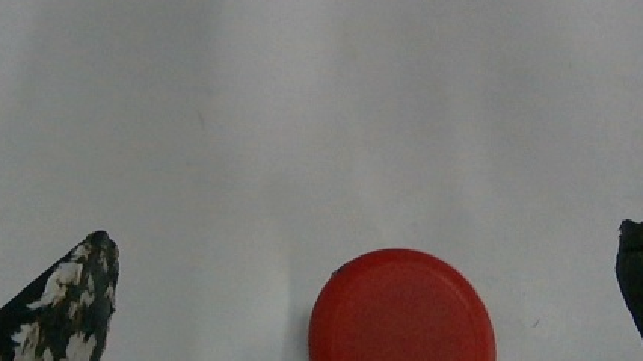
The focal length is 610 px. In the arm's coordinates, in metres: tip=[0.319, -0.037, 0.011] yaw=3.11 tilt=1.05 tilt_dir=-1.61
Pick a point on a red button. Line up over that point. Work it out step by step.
Red button: at (402, 346)
Spot straight below the gripper: (363, 296)
Offset right in the image ≈ 0.007 m
Offset up in the image ≈ -0.010 m
Image right, in the arm's axes = (cos(yaw), sin(yaw)) = (cos(3.11), sin(3.11)) = (-1.000, 0.032)
Image up, in the arm's axes = (-sin(yaw), cos(yaw)) = (-0.032, -1.000)
Move = offset right * image right + offset up * image up = 0.007 * (-1.000, 0.032) + (-0.010) * (-0.032, -1.000) = (-0.007, 0.010) m
Target = tip + move = (0.319, -0.037) + (-0.007, 0.010) = (0.312, -0.027) m
Length of the move = sqrt((-0.007)^2 + 0.010^2) = 0.012 m
Lined up before the move (within 0.02 m)? 0.012 < 0.02, so yes
